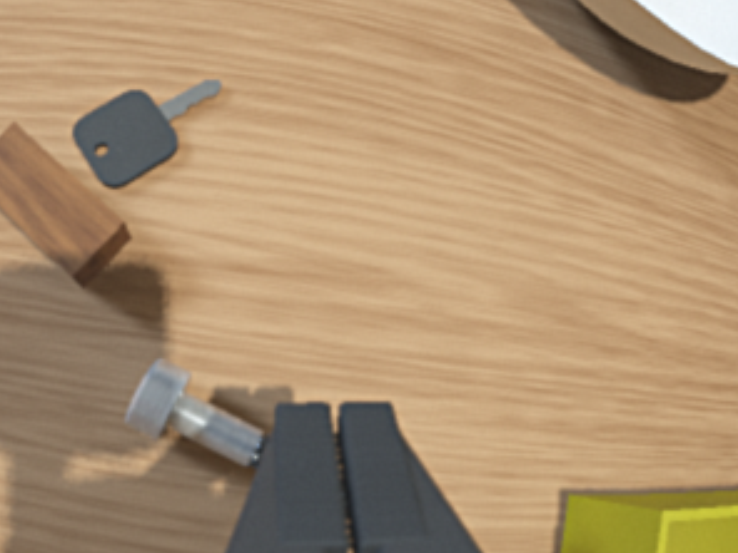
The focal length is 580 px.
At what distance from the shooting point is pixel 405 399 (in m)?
0.15

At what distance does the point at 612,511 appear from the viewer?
0.461ft

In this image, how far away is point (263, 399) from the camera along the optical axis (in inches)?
5.73

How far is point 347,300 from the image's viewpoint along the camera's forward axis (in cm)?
15.8

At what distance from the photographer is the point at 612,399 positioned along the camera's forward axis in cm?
17.3

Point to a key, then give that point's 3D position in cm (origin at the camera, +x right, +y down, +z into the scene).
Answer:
[135,133], at (-6.4, -4.1, 15.0)

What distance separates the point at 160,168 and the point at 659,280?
6.58 inches

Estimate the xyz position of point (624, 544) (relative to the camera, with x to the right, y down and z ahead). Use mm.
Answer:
(69, 68, 132)

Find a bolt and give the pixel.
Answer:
[190,417]

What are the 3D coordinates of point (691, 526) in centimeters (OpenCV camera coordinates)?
(11.5, 8.3, 16.9)

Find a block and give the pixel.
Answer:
(51, 205)

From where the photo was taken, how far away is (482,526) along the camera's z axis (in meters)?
0.15

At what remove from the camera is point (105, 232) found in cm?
13.1

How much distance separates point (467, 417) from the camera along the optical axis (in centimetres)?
15.9
